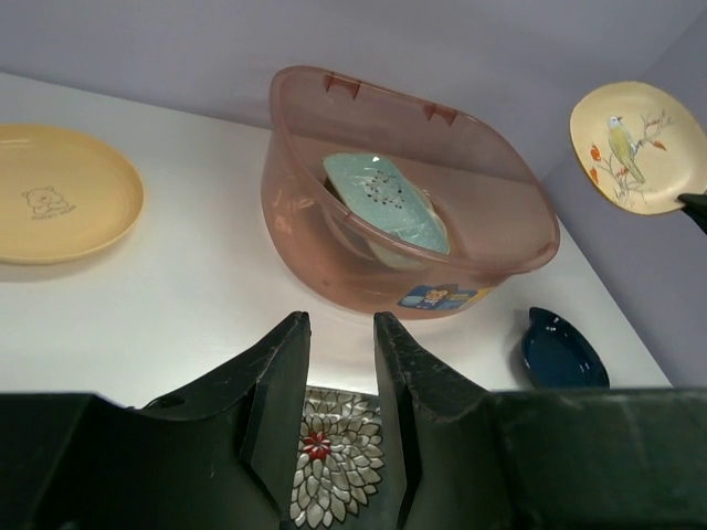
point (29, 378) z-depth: 358 millimeters
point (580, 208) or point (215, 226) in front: point (215, 226)
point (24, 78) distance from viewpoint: 562 millimeters
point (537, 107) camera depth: 842 millimeters
